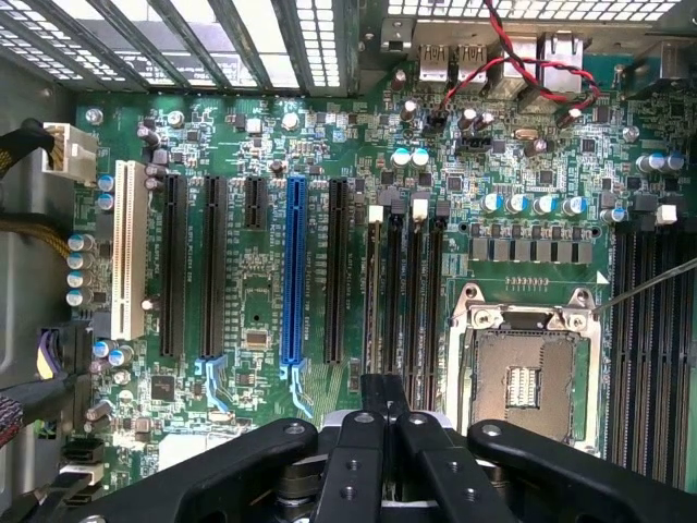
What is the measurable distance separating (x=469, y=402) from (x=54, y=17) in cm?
23.6

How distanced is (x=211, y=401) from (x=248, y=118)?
5.52 inches

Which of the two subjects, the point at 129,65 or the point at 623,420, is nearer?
the point at 129,65

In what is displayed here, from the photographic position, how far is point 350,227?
0.708 feet

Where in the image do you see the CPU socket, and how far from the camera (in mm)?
[522, 377], 215 mm

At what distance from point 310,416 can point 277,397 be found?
0.078 ft

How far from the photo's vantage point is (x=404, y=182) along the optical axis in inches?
8.49

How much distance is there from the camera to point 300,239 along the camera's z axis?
207 millimetres

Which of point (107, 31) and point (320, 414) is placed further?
point (320, 414)

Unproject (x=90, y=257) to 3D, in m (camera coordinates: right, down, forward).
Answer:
(-0.130, -0.004, 0.216)

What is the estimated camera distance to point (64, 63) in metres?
0.187

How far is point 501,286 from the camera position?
8.47 inches

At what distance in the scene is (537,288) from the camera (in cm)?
21.5

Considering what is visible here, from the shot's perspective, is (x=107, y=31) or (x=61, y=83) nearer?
(x=107, y=31)

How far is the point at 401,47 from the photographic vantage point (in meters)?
0.190

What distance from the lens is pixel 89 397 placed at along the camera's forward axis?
0.710 ft

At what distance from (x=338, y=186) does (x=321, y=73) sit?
5.1cm

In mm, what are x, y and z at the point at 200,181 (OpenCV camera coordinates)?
(-75, -43, 217)
